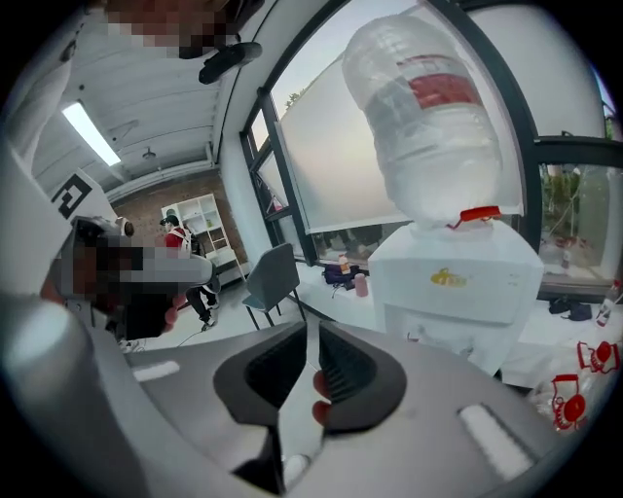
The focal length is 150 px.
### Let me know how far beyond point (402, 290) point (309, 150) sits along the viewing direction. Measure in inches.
35.0

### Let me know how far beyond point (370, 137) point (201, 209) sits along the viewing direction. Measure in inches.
59.7

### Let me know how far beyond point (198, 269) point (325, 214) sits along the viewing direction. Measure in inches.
46.2

